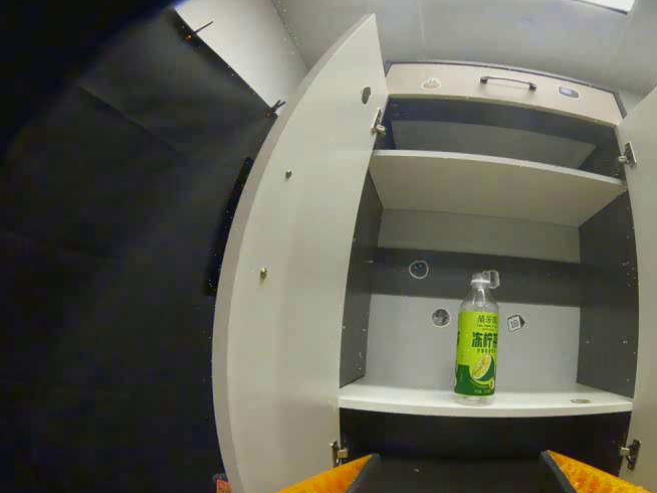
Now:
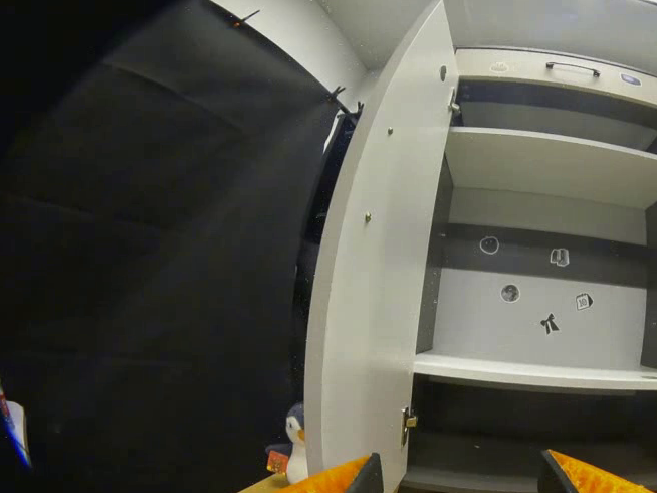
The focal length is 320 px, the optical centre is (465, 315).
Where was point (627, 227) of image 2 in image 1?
[560, 246]
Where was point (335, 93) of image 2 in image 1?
[274, 107]
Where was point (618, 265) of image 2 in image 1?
[551, 284]
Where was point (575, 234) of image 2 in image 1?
[507, 255]
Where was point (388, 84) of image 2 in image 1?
[293, 111]
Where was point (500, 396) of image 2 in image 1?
[435, 422]
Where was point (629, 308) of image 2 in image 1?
[562, 328]
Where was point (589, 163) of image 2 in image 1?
[518, 183]
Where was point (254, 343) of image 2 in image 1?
[194, 371]
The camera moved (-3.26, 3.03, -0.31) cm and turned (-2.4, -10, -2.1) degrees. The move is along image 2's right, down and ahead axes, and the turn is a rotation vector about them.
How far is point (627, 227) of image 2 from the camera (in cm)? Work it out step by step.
Match in image 1: (560, 246)
Lens distortion: too large to triangulate
Depth ~ 65.3 cm
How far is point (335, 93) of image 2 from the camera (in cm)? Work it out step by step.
Match in image 1: (274, 107)
Lens distortion: too large to triangulate
Depth ~ 91.5 cm
